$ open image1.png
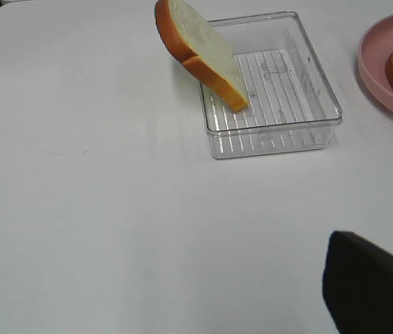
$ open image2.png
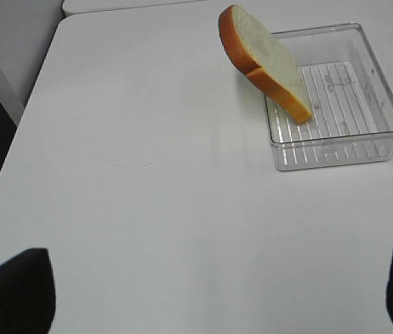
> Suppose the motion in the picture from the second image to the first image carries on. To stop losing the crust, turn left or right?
left
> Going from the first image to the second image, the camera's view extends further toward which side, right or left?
left
